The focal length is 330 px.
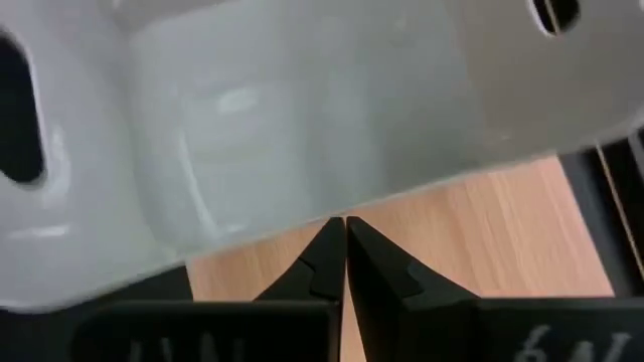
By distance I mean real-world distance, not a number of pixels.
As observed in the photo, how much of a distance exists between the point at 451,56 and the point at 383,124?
0.054 m

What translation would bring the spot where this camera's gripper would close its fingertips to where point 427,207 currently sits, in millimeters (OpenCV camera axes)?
(44, -5, 59)

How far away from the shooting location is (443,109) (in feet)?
0.580

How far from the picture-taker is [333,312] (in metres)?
0.038

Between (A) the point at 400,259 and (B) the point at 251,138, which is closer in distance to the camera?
(A) the point at 400,259

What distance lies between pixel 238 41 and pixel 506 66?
14.7 centimetres

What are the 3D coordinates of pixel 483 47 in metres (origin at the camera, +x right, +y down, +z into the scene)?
(0.088, -0.072, 0.176)

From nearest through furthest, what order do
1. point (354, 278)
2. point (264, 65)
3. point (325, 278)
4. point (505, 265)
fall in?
1. point (325, 278)
2. point (354, 278)
3. point (505, 265)
4. point (264, 65)

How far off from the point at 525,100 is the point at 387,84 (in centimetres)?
7.0

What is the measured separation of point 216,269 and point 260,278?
0.88 inches

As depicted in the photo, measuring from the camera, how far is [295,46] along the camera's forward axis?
187 millimetres

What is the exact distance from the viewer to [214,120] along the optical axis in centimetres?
18.8

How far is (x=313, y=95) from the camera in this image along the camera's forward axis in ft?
0.603

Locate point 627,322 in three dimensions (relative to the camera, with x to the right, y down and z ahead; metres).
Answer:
(0.034, 0.016, 0.036)

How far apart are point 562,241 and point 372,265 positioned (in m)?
0.138

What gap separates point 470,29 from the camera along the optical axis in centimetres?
17.8

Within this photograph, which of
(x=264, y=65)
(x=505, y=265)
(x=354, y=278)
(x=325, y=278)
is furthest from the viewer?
(x=264, y=65)

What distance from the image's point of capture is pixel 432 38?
7.15 inches

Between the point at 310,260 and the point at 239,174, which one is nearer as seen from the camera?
the point at 310,260

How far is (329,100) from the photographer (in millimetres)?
182

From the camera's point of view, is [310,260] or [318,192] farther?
[318,192]

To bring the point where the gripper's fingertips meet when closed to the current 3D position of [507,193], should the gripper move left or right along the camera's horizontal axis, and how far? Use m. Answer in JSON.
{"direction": "right", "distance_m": 0.085}

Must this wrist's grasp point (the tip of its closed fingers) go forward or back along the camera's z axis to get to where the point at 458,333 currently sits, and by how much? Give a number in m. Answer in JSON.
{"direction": "back", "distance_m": 0.067}

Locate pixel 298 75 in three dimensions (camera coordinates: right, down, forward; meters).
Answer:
(-0.012, -0.060, 0.186)

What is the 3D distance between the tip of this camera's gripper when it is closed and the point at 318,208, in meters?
0.065

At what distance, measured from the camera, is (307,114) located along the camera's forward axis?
0.182 metres

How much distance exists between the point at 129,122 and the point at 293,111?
0.098 meters
